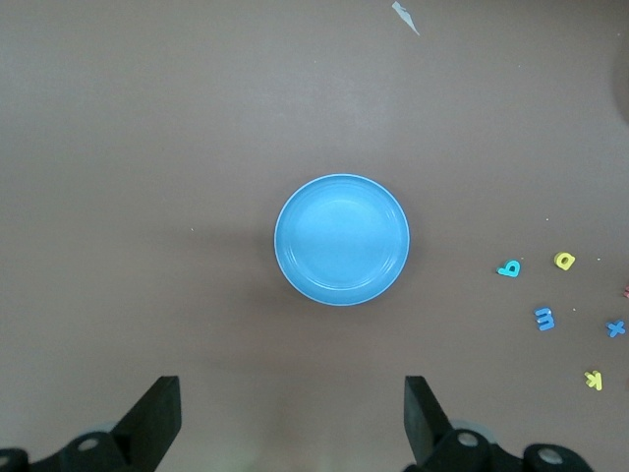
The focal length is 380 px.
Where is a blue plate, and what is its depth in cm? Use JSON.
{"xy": [341, 228], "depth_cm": 56.8}
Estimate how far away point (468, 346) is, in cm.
61.4
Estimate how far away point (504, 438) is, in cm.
64.8
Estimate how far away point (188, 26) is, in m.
0.518
